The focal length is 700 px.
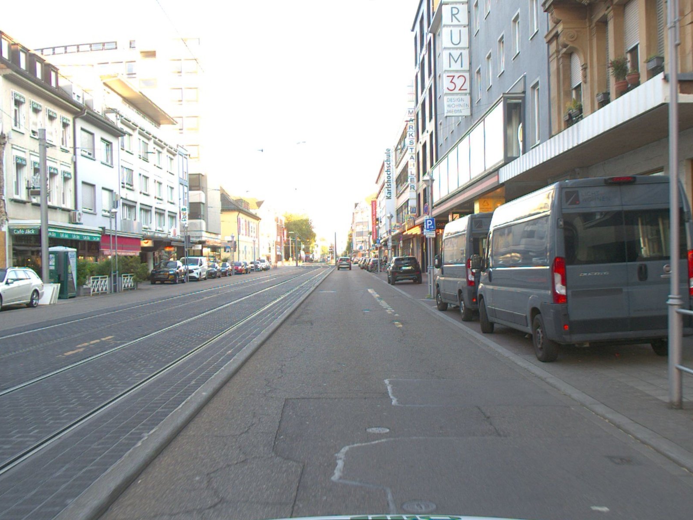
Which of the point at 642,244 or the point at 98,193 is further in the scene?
the point at 98,193

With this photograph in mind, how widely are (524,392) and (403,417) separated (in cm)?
186

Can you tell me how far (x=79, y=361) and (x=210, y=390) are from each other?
370 centimetres

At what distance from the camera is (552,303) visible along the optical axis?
9658 millimetres

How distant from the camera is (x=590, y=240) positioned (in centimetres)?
1291

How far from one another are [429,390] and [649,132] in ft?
26.7

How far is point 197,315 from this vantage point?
1859cm

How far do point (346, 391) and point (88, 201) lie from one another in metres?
41.3

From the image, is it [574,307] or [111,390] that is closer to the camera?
[111,390]

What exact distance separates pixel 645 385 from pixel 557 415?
1.63 meters

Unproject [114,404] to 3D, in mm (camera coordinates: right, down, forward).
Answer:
(-2324, 1379, 7115)

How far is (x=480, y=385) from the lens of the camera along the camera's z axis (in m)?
8.39

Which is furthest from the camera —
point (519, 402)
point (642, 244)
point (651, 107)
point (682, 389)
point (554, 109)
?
point (554, 109)

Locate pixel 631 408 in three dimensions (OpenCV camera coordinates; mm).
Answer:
(2848, 1418, 6902)

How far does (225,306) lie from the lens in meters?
22.0

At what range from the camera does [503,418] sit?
6770 millimetres

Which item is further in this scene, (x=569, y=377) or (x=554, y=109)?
(x=554, y=109)

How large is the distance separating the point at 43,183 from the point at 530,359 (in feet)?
107

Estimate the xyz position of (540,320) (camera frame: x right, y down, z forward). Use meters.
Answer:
(2.83, 0.84, 10.09)

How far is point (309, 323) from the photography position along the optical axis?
16.4 m

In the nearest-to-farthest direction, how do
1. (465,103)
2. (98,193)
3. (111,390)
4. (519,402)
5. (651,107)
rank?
1. (519,402)
2. (111,390)
3. (651,107)
4. (465,103)
5. (98,193)

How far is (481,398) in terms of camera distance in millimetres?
7721

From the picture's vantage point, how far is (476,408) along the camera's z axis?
7.21 metres
